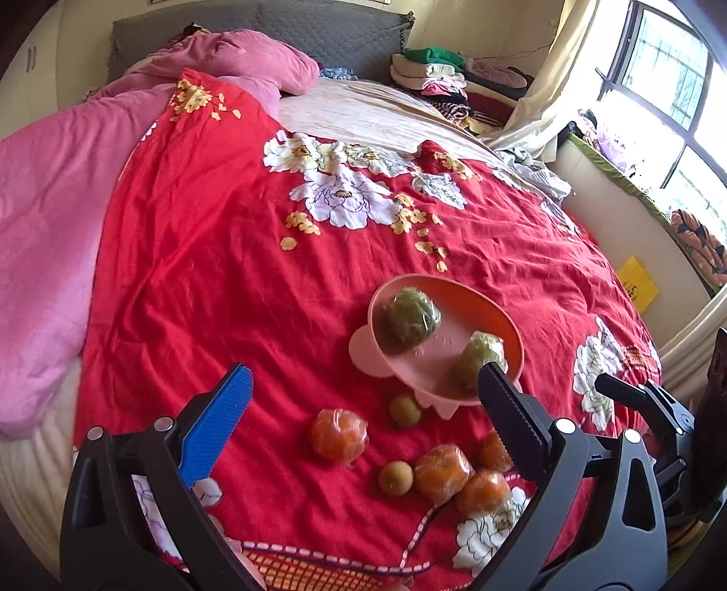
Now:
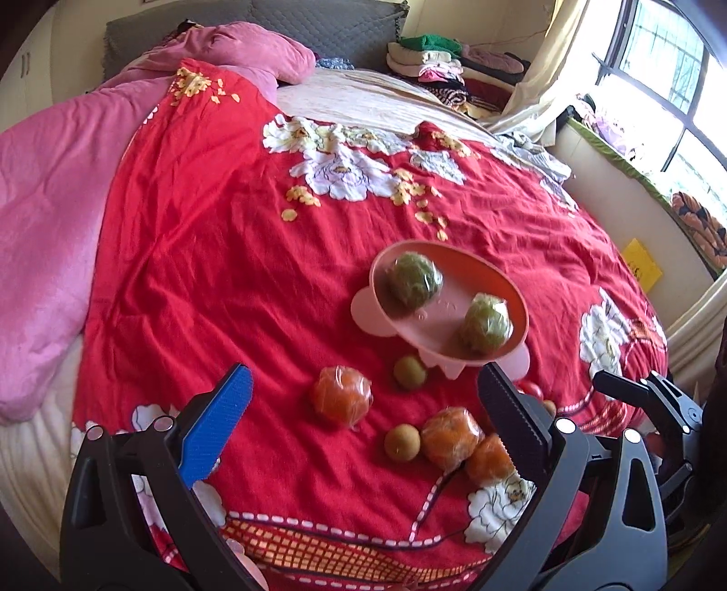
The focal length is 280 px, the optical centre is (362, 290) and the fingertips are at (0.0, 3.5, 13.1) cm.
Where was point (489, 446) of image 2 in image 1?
[478, 482]
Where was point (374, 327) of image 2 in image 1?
[372, 367]
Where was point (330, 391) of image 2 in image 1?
[327, 434]
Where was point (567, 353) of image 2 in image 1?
[561, 386]
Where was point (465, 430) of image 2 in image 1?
[456, 468]
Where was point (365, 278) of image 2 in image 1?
[363, 315]
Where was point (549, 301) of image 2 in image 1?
[545, 334]
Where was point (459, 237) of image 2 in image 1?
[458, 268]
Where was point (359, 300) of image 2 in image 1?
[357, 338]
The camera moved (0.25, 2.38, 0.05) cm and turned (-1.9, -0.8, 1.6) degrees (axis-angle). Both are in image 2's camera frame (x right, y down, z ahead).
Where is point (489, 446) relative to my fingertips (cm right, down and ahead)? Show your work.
In image 1: (478, 482)
Lens distortion: too large to triangulate
Depth ≈ 16.1 cm
Right of the camera ≈ 8.9 cm
Down from the camera ≈ 11.0 cm
Offset = (right, down, depth) - fingertips = (8.9, 11.0, 16.1) - (0.0, 3.5, 13.1) = (8.9, 7.5, 3.0) cm
Between the fingers? no
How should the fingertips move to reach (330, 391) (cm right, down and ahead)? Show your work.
In image 1: (327, 434)
Lens distortion: too large to triangulate
Depth ≈ 16.1 cm
Right of the camera ≈ -2.0 cm
Down from the camera ≈ 6.0 cm
Offset = (right, down, depth) - fingertips = (-2.0, 6.0, 16.1) - (0.0, 3.5, 13.1) = (-2.0, 2.5, 3.0) cm
Between the fingers? no
